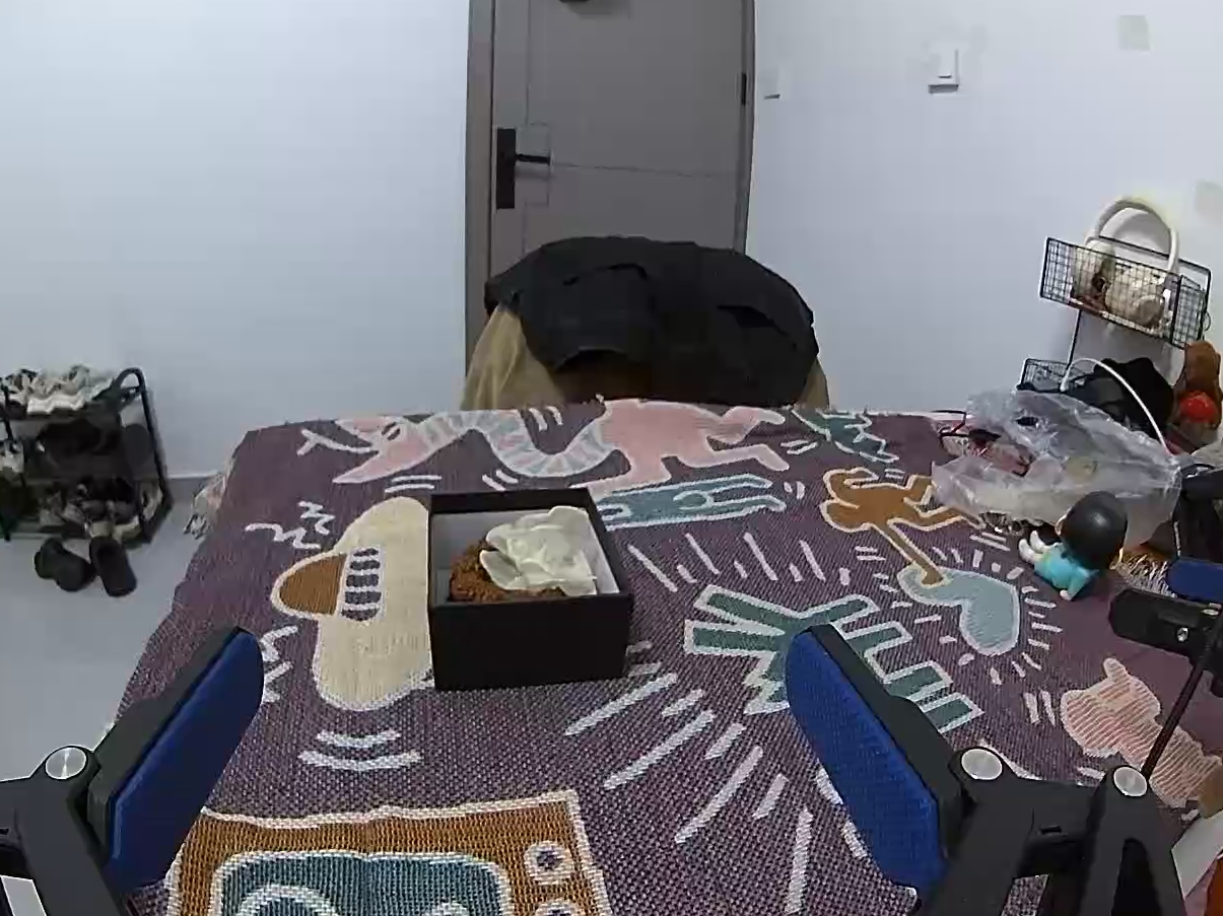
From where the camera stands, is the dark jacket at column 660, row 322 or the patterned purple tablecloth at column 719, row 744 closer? the patterned purple tablecloth
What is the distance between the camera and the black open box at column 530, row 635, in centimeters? 31 cm
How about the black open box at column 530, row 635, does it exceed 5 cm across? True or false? true
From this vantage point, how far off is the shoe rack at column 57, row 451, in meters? 1.51 m
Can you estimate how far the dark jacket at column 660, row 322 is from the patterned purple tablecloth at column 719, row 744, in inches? 26 in
